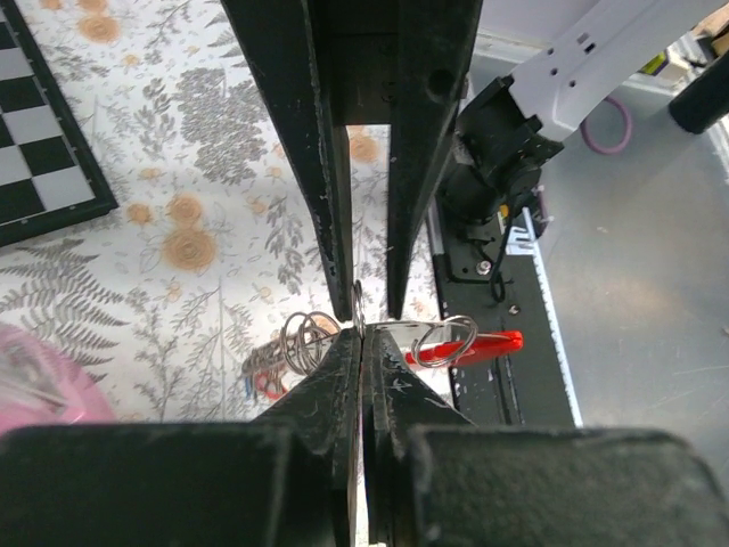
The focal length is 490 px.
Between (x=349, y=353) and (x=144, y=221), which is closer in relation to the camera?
(x=349, y=353)

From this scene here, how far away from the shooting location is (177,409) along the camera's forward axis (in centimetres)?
37.9

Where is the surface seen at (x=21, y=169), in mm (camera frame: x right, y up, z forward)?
(-285, 86, 410)

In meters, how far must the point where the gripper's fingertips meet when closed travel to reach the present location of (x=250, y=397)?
0.275

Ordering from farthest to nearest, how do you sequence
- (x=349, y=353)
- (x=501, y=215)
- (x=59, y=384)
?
1. (x=501, y=215)
2. (x=59, y=384)
3. (x=349, y=353)

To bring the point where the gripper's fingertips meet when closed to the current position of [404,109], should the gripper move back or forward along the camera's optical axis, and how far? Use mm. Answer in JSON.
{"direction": "back", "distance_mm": 18}

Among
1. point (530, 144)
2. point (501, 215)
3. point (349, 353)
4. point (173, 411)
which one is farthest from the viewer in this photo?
point (501, 215)

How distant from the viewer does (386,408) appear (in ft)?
0.275

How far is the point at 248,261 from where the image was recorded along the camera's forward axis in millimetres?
450

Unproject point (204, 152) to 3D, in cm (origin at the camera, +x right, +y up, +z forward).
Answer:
(-15.8, 12.0, 49.0)

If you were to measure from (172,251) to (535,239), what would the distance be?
15.12 inches

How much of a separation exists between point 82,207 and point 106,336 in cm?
11.1

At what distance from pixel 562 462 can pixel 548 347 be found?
1.626 feet

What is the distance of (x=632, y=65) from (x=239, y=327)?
0.378 metres

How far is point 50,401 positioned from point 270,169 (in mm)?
289

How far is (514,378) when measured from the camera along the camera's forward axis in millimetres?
465

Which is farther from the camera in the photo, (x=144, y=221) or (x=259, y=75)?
(x=144, y=221)

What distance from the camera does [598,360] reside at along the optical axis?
1.647ft

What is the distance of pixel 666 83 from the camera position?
78.0 cm

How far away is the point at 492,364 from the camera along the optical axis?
469mm

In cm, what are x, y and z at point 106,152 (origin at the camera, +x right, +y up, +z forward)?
(-24.0, 11.3, 46.0)

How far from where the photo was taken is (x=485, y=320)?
0.486m

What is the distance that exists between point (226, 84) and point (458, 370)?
1.272 feet

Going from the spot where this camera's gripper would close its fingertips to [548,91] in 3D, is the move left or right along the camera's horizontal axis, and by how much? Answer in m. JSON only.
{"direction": "right", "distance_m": 0.146}

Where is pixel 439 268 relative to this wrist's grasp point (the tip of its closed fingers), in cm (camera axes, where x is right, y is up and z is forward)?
(7.5, 2.6, 35.1)

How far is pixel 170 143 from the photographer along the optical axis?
48.3cm
